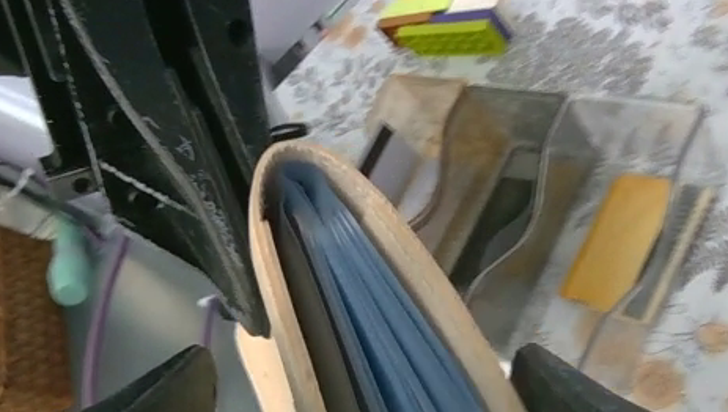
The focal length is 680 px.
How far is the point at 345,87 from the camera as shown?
2.198ft

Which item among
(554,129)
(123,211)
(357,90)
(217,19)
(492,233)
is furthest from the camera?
(357,90)

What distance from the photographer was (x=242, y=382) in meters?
0.564

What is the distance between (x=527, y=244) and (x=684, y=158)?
10.7 centimetres

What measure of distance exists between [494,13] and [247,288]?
41.4cm

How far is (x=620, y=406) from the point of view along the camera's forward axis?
3.91 inches

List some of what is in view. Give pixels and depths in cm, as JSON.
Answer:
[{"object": "card holder", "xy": [488, 151], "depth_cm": 49.5}]

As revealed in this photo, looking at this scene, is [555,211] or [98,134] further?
[555,211]

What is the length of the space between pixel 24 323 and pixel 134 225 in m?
0.606

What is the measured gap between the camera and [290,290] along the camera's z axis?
14.4cm

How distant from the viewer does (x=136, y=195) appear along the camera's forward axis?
0.225 m

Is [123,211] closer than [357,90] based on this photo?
Yes

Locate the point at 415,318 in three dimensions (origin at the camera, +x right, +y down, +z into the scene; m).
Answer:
(0.010, 0.022, 0.133)

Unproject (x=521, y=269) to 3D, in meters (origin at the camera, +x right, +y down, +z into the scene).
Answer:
(0.097, 0.040, 0.418)

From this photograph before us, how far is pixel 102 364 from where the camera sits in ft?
2.358

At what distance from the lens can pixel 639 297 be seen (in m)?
0.380

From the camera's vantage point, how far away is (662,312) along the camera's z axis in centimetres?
37.4

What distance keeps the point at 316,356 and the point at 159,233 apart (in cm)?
10.2
